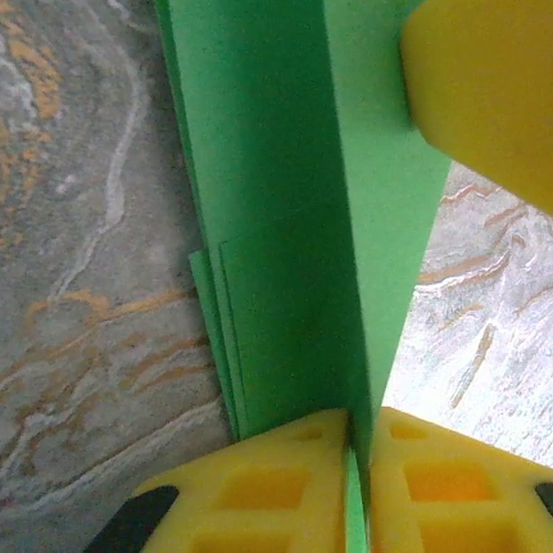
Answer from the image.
Question: how much to nudge the hand left or right for the thin bright green paper sheet at [316, 177]
Answer: About 6 mm left, I think.

Question: What advance is still needed to bring the fingertips level with the thin bright green paper sheet at [316, 177]?
Answer: Around 9 mm forward.

Question: image from the wrist: is it up or down to get on the thin bright green paper sheet at [316, 177]
Answer: Looks like up.

